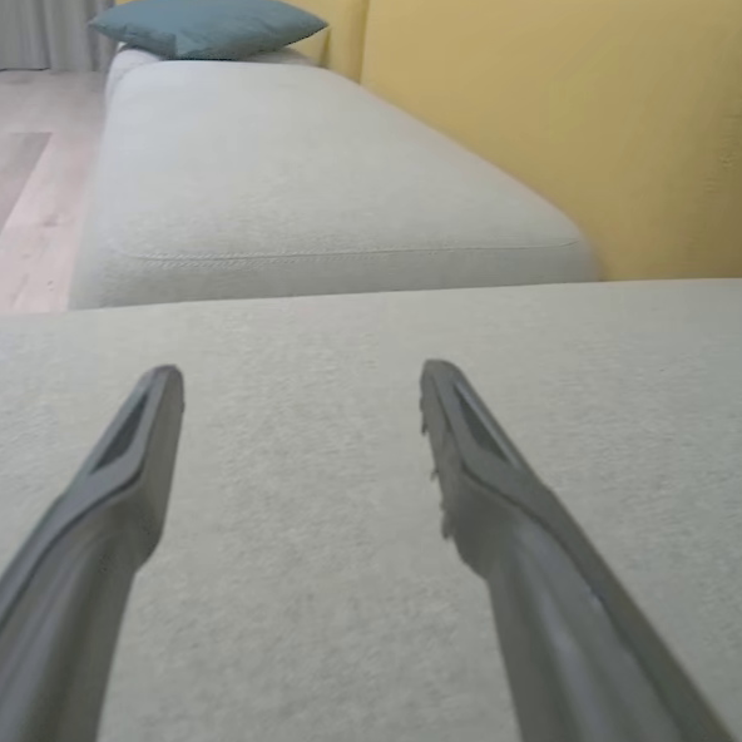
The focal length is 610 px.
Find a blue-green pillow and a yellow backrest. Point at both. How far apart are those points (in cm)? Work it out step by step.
Blue-green pillow: pixel (217, 24), depth ≈ 153.2 cm
Yellow backrest: pixel (696, 59), depth ≈ 58.7 cm
Difference in the image plane ≈ 77.8 cm
Depth difference = 153.2 - 58.7 = 94.5 cm
Total distance = √(difference in the image plane² + depth difference²) = √(77.8² + 94.5²) = 122.4 cm
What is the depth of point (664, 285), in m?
0.483
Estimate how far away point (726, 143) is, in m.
0.579
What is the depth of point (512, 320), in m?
0.400
